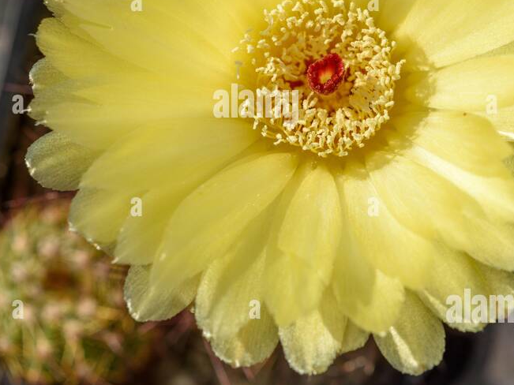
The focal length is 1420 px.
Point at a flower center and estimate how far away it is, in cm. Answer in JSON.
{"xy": [321, 74], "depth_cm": 13.5}
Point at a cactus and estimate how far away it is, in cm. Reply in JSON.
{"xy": [57, 304], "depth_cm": 14.3}
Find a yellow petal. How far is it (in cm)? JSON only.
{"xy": [508, 95], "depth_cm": 11.8}
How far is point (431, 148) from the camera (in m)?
0.126
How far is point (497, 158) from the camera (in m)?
0.116
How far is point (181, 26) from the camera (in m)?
0.124
